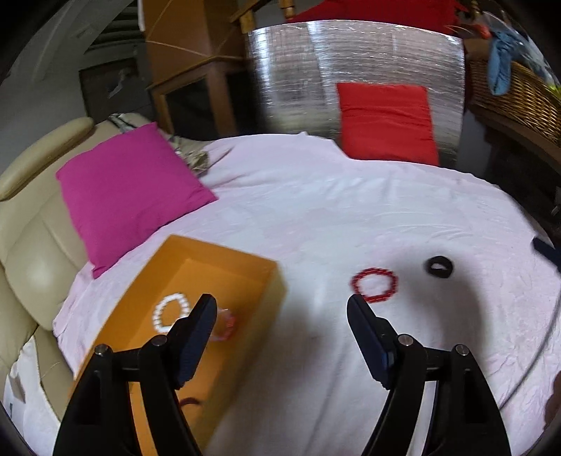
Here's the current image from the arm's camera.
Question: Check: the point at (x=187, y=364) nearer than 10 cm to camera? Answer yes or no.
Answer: Yes

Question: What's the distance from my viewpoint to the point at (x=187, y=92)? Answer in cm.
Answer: 75.0 cm

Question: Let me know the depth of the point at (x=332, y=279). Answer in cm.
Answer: 29.4 cm

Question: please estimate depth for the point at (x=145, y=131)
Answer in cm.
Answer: 51.1 cm

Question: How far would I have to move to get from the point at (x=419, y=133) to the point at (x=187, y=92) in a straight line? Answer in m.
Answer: 1.004 m

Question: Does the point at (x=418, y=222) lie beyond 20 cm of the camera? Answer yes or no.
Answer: Yes

